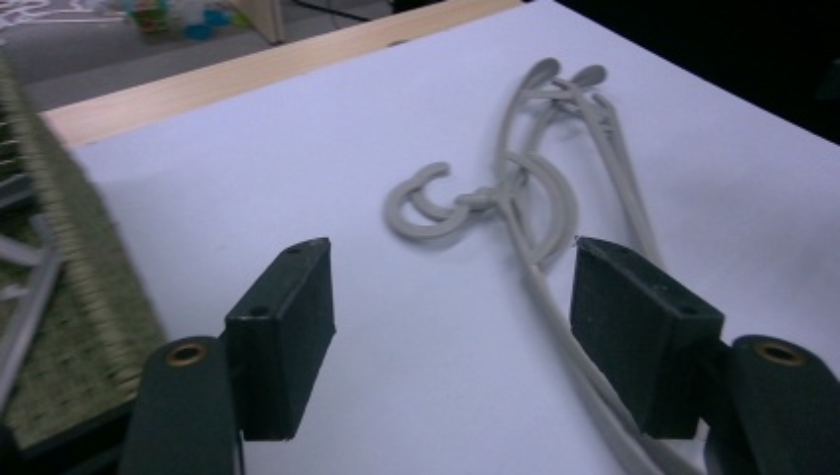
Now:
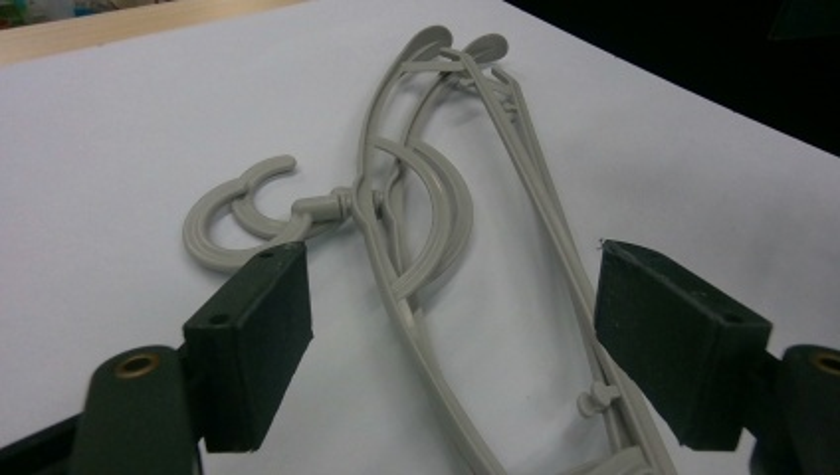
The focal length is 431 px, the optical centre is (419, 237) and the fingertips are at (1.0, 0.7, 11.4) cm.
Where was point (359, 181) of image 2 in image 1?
[500, 182]
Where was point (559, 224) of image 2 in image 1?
[644, 223]
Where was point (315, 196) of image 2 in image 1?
[470, 193]
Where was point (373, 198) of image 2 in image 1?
[508, 195]
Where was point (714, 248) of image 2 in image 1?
[769, 250]
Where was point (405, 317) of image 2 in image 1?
[535, 275]
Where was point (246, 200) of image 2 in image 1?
[420, 193]
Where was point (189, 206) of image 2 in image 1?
[382, 195]
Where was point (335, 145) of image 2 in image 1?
[475, 154]
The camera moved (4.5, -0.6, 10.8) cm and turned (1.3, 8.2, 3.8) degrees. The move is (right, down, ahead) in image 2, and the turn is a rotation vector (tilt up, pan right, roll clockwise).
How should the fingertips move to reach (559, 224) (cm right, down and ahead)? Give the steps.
Same point in image 1: (644, 223)
Lens distortion: small, but the parallax is too slight for a reliable depth
Depth by eye ≈ 26.1 cm
Right of the camera = (x - centre x) · depth / focal length = (559 - 419) · 26.1 / 431 = 8.5 cm
Down from the camera = (y - centre y) · depth / focal length = (224 - 237) · 26.1 / 431 = -0.8 cm
From the fingertips = (right, down, depth) - fingertips = (8.5, -0.8, 26.1) - (1.0, 0.7, 11.4) = (7.5, -1.5, 14.7) cm
If I closed now, would that point be between the fingertips? no
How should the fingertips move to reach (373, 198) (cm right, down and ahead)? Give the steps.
Same point in image 1: (508, 195)
Lens distortion: small
Corrected for the turn = (508, 195) rotated by (-1.3, -8.2, -3.8) degrees = (442, 202)
Shift in x = 442 - 373 = 69 px
Pixels from centre = 442 - 419 = 23 px
Depth = (focal length · move right - pixels from centre · move ahead) / shift = (431 · 4.5 - 23 · 10.8) / 69 = (1939.5 - 248.4) / 69 = 1691.1 / 69 = 24.5 cm
Right of the camera = (x - centre x) · depth / focal length = (373 - 419) · 24.5 / 431 = -2.6 cm
Down from the camera = (y - centre y) · depth / focal length = (198 - 237) · 24.5 / 431 = -2.2 cm
From the fingertips = (right, down, depth) - fingertips = (-2.6, -2.2, 24.5) - (1.0, 0.7, 11.4) = (-3.6, -2.9, 13.1) cm
If I closed now, would that point be between the fingertips? no
